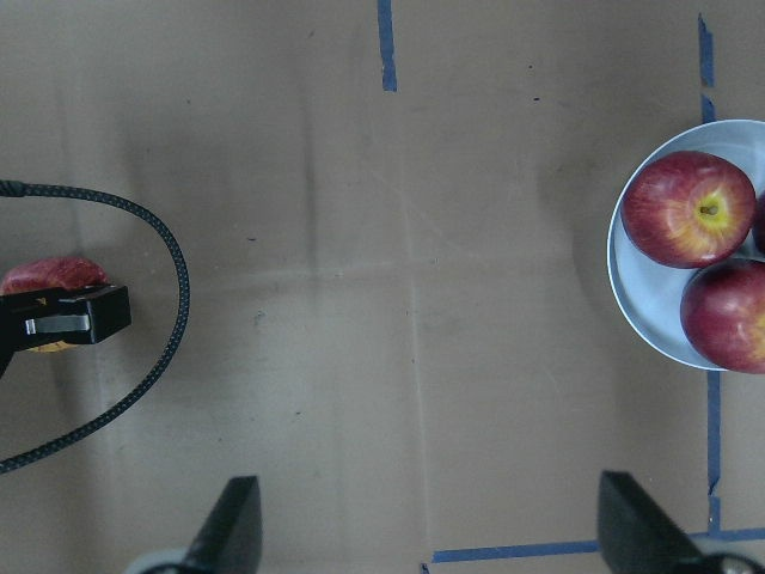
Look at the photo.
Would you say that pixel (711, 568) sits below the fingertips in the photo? yep
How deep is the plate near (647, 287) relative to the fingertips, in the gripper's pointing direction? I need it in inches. roughly 10.3 in
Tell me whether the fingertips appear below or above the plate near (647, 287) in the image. below
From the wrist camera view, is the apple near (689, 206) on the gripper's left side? nope
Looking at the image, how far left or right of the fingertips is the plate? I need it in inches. 7.2 in right
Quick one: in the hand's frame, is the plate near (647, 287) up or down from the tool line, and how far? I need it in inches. 1.1 in up
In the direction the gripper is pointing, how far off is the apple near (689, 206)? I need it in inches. roughly 7.9 in
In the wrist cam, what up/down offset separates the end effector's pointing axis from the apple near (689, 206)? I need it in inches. 3.4 in up
